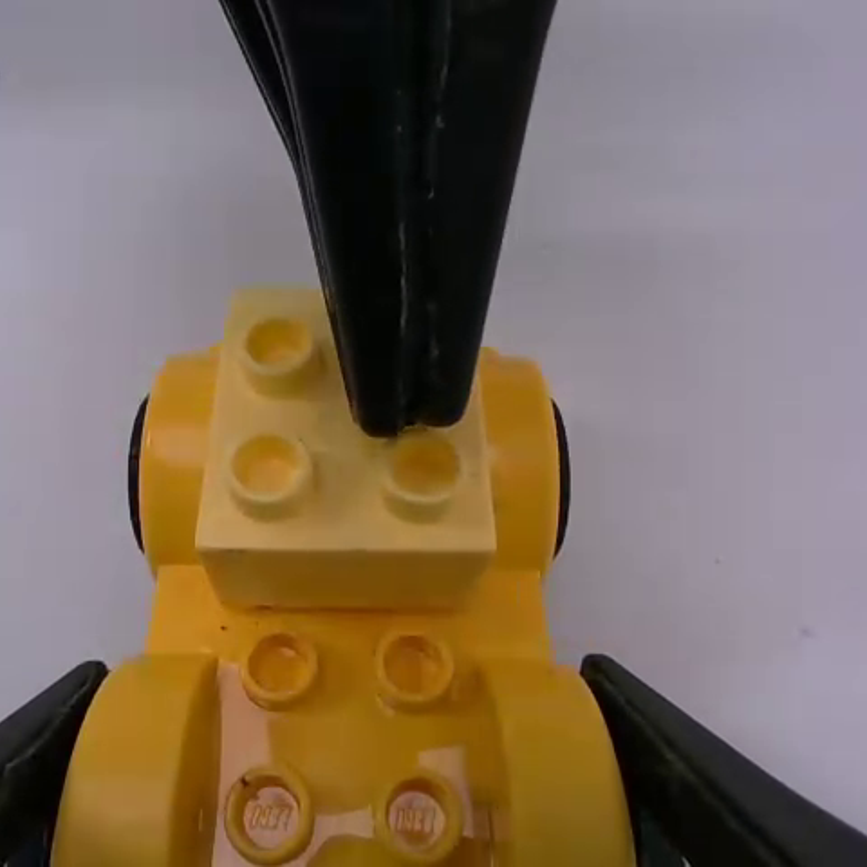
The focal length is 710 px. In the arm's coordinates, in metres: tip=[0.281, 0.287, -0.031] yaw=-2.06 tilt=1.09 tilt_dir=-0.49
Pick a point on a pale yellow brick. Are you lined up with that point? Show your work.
Pale yellow brick: at (344, 537)
Where the gripper would land if lowered straight down: (347, 701)
Offset right in the picture ≈ -0.001 m
Offset up in the picture ≈ 0.010 m
Picture right, in the arm's axes = (cos(yaw), sin(yaw)) = (cos(-2.06), sin(-2.06)) = (-0.470, -0.883)
Picture up, in the arm's axes = (-sin(yaw), cos(yaw)) = (0.883, -0.470)
Move = offset right * picture right + offset up * picture up = -0.001 * (-0.470, -0.883) + 0.010 * (0.883, -0.470) = (0.009, -0.004) m
New position = tip + move = (0.281, 0.287) + (0.009, -0.004) = (0.290, 0.283) m
Length of the move = sqrt(0.009^2 + (-0.004)^2) = 0.010 m
Lined up (within 0.02 m)? 0.010 < 0.02, so yes
